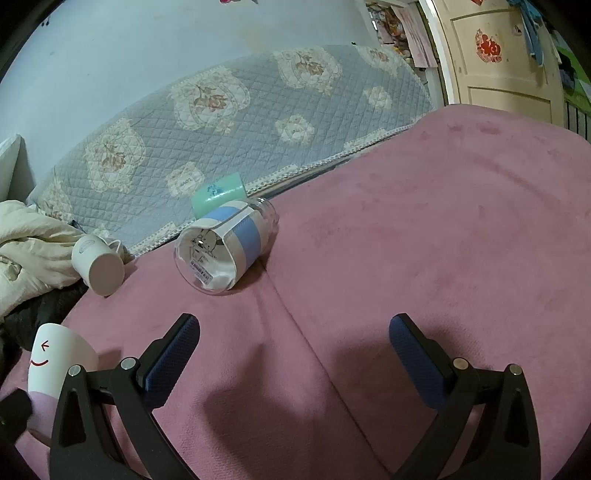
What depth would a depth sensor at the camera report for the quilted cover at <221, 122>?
46.4 centimeters.
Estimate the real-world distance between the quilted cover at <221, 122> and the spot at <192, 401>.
54.6 centimeters.
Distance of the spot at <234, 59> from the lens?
42.9 centimeters.
